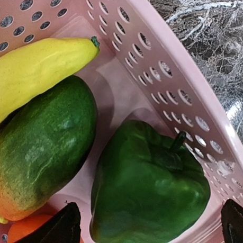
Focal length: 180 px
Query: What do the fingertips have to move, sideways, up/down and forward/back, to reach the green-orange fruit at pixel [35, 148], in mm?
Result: left 61, up 38 and forward 6
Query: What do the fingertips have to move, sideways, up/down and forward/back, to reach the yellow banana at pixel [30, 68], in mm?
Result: left 57, up 79 and forward 11
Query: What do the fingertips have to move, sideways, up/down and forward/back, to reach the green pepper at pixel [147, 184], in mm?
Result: left 3, up 23 and forward 0
